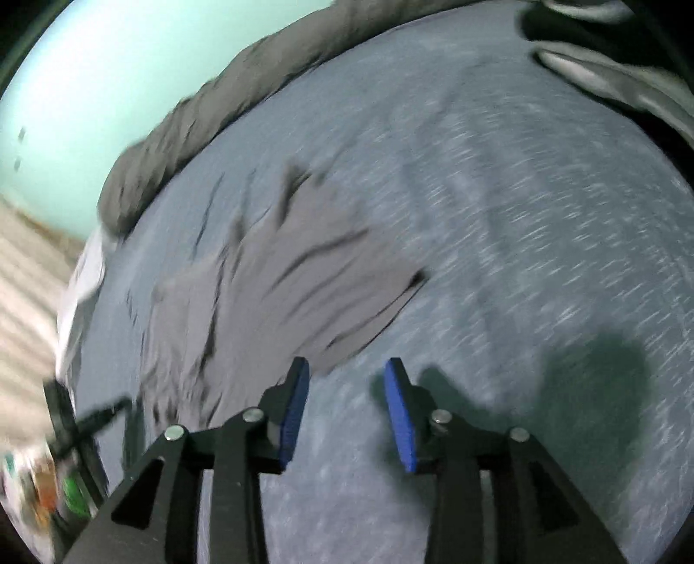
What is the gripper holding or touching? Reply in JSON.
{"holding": null, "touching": null}
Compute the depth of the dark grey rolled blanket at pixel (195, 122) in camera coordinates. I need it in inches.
Approximately 25.9 in.
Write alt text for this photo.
An open black gripper with blue-lined fingers hovers over a crumpled grey cloth on a blue-grey fabric surface.
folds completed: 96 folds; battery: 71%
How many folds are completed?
96 folds have been completed.
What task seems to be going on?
Picking up or folding cloth
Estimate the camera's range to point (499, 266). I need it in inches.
Approximately 5.8 in.
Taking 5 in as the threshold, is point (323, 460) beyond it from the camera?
Yep.
